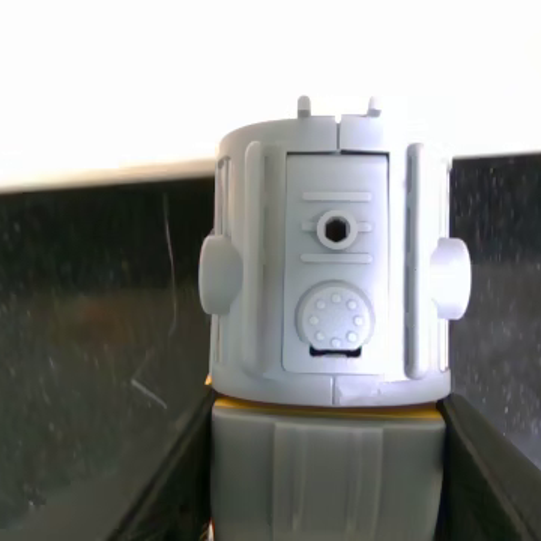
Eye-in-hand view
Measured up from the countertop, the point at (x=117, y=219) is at 0 millimetres.
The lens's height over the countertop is 238 millimetres.
